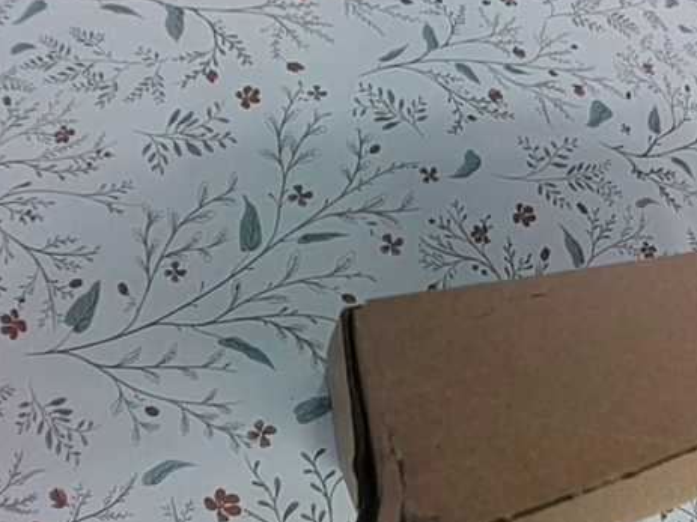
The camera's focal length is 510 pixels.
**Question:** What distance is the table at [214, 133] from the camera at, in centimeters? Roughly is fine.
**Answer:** 31 centimeters.

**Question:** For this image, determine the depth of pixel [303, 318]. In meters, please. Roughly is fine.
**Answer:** 0.29 meters.

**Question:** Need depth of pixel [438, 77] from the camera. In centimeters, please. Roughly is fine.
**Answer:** 35 centimeters.

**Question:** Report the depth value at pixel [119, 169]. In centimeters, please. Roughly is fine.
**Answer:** 30 centimeters.

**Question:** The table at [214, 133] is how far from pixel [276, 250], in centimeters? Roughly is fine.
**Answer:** 9 centimeters.

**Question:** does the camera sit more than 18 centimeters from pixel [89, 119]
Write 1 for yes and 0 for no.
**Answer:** 1

